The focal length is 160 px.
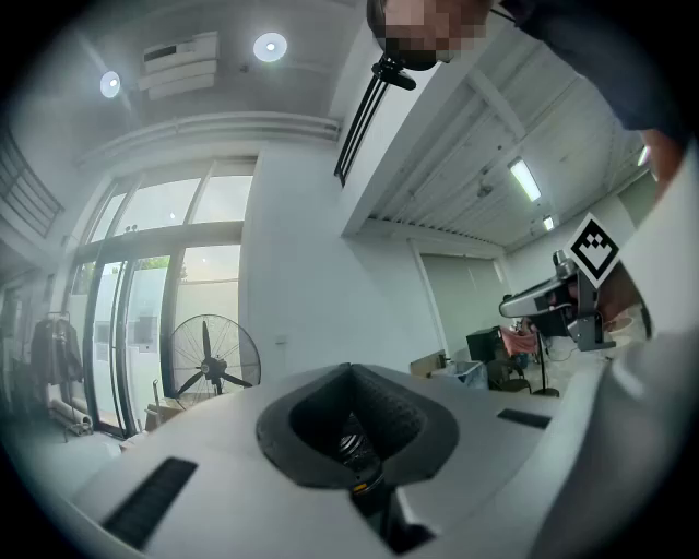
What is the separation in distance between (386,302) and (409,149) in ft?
5.261

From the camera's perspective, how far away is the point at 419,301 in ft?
7.073

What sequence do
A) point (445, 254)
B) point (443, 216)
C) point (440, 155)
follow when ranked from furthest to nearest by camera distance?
point (445, 254) > point (443, 216) > point (440, 155)

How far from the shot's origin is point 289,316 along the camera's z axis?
5.093 feet

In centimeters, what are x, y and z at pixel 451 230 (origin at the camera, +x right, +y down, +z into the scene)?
(203.3, -96.6, 282.0)

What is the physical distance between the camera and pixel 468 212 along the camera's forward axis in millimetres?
2311

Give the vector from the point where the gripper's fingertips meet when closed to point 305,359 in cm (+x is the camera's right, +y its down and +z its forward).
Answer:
(-40.1, 69.8, 134.1)

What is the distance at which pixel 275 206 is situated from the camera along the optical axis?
6.362 feet

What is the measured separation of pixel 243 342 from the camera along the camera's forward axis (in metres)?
1.189

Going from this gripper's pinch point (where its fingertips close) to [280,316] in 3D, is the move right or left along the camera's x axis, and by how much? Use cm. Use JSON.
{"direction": "left", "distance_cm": 65.5}

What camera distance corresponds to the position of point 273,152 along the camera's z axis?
2.334 meters

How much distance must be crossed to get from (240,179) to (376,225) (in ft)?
8.175

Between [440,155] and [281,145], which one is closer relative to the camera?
[440,155]

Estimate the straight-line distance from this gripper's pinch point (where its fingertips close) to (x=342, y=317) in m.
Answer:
1.647

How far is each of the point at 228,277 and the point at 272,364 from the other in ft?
3.892

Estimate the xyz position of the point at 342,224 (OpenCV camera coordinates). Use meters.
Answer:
(-0.056, -0.709, 2.013)

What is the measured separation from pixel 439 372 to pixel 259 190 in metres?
3.314

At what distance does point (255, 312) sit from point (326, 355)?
2.627ft

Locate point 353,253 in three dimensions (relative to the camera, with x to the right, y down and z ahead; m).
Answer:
(0.082, -0.338, 2.060)

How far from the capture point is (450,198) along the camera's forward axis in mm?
1996

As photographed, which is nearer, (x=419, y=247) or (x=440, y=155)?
(x=440, y=155)

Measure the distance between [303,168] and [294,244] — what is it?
4.999 ft

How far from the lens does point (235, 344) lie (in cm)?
111.1

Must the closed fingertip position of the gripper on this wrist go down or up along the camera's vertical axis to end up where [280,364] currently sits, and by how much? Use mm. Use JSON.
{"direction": "down", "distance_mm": 716}

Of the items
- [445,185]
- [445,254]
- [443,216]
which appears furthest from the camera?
[445,254]

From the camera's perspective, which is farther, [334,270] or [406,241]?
[406,241]

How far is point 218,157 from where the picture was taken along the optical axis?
2330 millimetres
